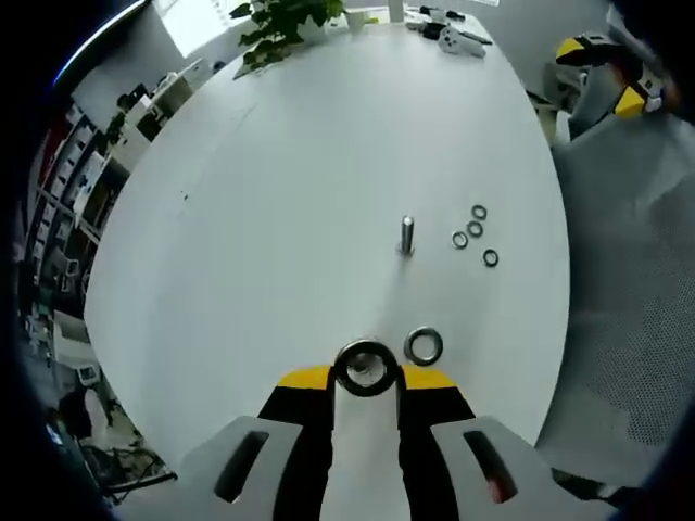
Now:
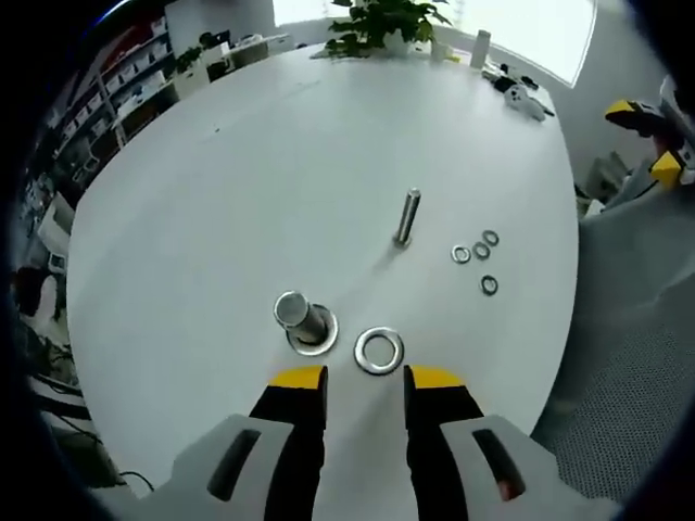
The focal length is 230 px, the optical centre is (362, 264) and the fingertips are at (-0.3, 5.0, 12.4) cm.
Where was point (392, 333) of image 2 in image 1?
[430, 330]
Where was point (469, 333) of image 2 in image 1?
[487, 307]
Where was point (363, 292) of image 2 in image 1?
[394, 306]
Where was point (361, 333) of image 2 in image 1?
[405, 337]
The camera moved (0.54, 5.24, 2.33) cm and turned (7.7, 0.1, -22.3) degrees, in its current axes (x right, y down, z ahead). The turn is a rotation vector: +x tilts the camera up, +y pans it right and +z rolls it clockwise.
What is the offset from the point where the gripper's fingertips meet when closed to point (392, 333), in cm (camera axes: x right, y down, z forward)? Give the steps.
In image 1: (430, 330)
Lens distortion: small
Without the rotation = (430, 330) rotated by (-7.7, -0.1, 22.3) degrees = (395, 387)
Parallax in y = 387 − 333 = 54 px
Pixels from centre = 387 − 264 = 123 px
Depth = (focal length × move down − pixels from centre × move ahead) ÷ parallax = (230 × 5.24 − 123 × 2.33) ÷ 54 = (1205.2 − 286.59) ÷ 54 = 918.61 ÷ 54 = 17.0 cm
Right of the camera ≈ 2.3 cm
Down from the camera ≈ 5.3 cm
Offset = (right, down, depth) − fingertips = (2.3, 5.3, 17.0) − (-0.3, 5.0, 12.4) = (2.6, 0.3, 4.6) cm
Between the fingers? no
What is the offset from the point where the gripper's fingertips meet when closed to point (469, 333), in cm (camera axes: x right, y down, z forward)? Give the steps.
In image 1: (487, 307)
Lens distortion: too large to triangulate
Depth ≈ 16.7 cm
Right of the camera ≈ 8.7 cm
Down from the camera ≈ 5.6 cm
Offset = (right, down, depth) − fingertips = (8.7, 5.6, 16.7) − (-0.3, 5.0, 12.4) = (9.0, 0.6, 4.3) cm
Between the fingers? no
